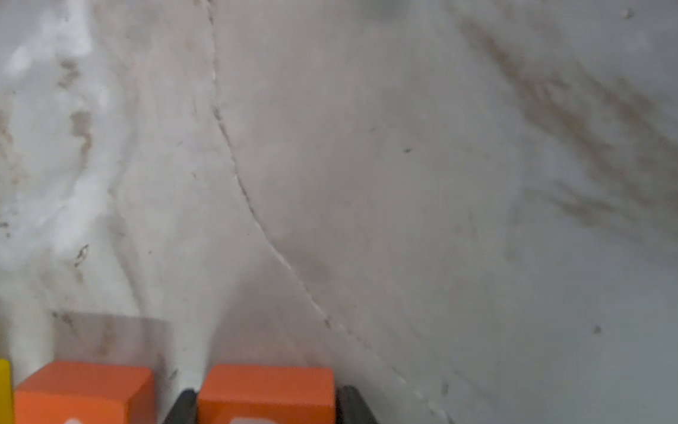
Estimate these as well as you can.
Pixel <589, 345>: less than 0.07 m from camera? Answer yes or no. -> no
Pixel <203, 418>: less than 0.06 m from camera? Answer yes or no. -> no
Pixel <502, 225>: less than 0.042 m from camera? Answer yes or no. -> no
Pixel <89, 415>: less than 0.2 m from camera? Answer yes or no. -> yes
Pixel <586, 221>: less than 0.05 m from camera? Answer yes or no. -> no
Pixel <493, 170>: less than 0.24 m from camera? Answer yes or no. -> yes
